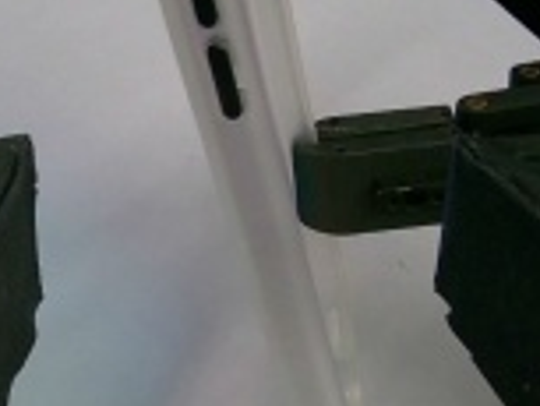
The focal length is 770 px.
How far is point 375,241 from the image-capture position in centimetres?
31.7

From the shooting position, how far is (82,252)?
9.23 inches

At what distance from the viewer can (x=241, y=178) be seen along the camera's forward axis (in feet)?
0.367

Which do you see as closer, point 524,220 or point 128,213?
point 524,220

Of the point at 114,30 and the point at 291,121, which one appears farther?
the point at 114,30

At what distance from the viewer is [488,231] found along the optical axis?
9.4 centimetres

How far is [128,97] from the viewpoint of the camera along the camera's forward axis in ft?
0.939

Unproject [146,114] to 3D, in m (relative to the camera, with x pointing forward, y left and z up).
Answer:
(0.286, 0.047, 0.033)

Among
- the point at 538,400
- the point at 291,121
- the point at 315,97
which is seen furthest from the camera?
the point at 315,97

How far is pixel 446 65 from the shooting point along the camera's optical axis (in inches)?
17.50

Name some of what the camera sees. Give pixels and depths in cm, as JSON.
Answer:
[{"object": "case", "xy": [248, 125], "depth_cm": 10.6}]

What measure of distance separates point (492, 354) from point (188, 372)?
14.9cm

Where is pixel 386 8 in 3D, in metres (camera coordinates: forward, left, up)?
(0.444, -0.065, 0.111)

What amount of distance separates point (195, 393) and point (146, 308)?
30mm

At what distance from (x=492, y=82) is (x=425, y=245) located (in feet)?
0.554

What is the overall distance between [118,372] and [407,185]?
9.8cm

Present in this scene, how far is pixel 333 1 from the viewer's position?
1.362 feet

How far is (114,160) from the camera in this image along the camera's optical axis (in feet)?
0.865
